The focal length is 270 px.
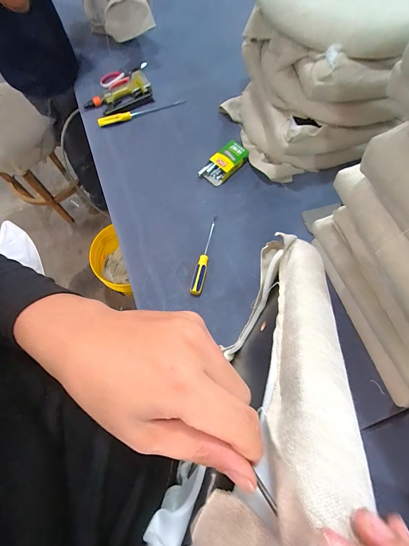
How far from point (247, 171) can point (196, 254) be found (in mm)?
322

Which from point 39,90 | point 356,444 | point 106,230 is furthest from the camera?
point 106,230

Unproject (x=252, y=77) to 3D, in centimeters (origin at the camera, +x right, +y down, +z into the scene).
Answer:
(16.0, -65.6, 89.9)

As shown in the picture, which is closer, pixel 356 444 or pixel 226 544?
pixel 226 544

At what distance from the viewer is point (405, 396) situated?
0.610 m

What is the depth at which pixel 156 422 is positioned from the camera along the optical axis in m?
0.152

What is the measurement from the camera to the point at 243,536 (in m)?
0.148

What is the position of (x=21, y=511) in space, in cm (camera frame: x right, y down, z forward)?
(-13.5, 17.6, 19.8)

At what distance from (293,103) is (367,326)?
0.618 m

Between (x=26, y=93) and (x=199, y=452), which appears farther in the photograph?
(x=26, y=93)

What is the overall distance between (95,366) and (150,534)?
32.3 cm

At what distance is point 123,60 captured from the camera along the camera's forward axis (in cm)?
104.4

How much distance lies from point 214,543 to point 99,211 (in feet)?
5.761

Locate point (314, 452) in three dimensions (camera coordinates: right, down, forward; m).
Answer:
(0.069, 0.111, 0.166)

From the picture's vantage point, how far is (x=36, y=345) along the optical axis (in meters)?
0.187

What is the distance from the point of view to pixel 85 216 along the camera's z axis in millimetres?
1739

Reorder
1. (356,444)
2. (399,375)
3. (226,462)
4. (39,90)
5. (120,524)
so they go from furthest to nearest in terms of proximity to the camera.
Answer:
(39,90) > (399,375) > (120,524) > (356,444) > (226,462)

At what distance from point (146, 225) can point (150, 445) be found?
0.714 metres

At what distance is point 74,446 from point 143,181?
29.53 inches

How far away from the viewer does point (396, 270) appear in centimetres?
47.7

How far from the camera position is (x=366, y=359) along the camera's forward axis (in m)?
0.675

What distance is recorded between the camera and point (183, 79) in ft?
3.041

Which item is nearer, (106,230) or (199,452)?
(199,452)
